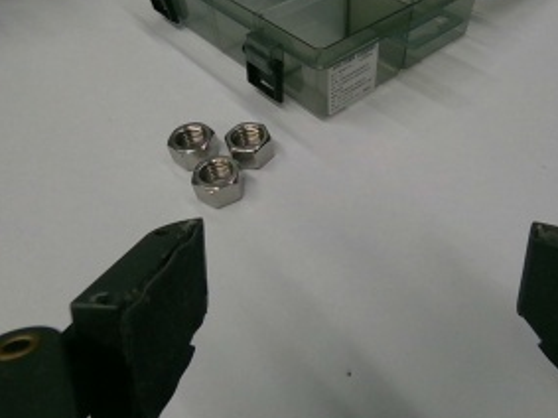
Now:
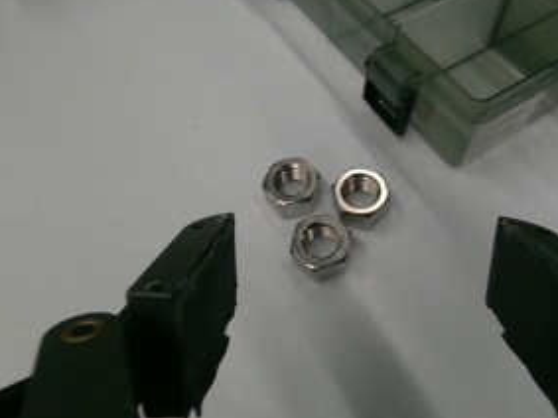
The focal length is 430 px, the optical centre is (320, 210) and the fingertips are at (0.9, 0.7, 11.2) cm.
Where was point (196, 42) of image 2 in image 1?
[110, 64]
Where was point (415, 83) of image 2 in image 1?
[278, 54]
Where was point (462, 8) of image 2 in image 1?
[313, 5]
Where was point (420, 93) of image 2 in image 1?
[285, 62]
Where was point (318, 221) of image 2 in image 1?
[213, 161]
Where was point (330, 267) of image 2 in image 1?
[225, 188]
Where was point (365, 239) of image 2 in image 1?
[256, 175]
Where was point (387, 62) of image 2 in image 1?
[257, 43]
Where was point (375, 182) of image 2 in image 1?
[257, 129]
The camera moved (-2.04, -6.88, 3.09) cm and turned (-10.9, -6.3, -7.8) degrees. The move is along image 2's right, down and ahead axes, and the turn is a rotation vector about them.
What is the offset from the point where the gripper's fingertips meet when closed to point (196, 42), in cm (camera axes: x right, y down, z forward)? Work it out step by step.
In image 1: (110, 64)
Lens distortion: small
Without the rotation = (110, 64) rotated by (10.9, 6.3, 7.8) degrees = (177, -52)
Shift in y = -52 - 42 = -94 px
Pixels from centre = -52 - 210 = -262 px
Depth = (focal length × move down - pixels from centre × move ahead) / shift = (430 × (-6.88) - (-262) × 3.09) / (-94) = (-2958.4 - (-809.58)) / (-94) = -2148.82 / (-94) = 22.9 cm
Right of the camera = (x - centre x) × depth / focal length = (196 - 320) × 22.9 / 430 = -6.6 cm
Down from the camera = (y - centre y) × depth / focal length = (42 - 210) × 22.9 / 430 = -8.9 cm
From the fingertips = (right, down, depth) - fingertips = (-6.6, -8.9, 22.9) - (0.9, 0.7, 11.2) = (-7.5, -9.6, 11.7) cm
Is that point where the fingertips would close? no
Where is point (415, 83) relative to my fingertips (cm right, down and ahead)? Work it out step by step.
In image 1: (278, 54)
Lens distortion: small
Without the rotation = (278, 54) rotated by (10.9, 6.3, 7.8) degrees = (353, -48)
Shift in y = -48 - 83 = -131 px
Pixels from centre = -48 - 210 = -258 px
Depth = (focal length × move down - pixels from centre × move ahead) / shift = (430 × (-6.88) - (-258) × 3.09) / (-131) = (-2958.4 - (-797.22)) / (-131) = -2161.18 / (-131) = 16.5 cm
Right of the camera = (x - centre x) × depth / focal length = (415 - 320) × 16.5 / 430 = 3.6 cm
Down from the camera = (y - centre y) × depth / focal length = (83 - 210) × 16.5 / 430 = -4.9 cm
From the fingertips = (right, down, depth) - fingertips = (3.6, -4.9, 16.5) - (0.9, 0.7, 11.2) = (2.7, -5.6, 5.3) cm
Is that point where the fingertips would close? no
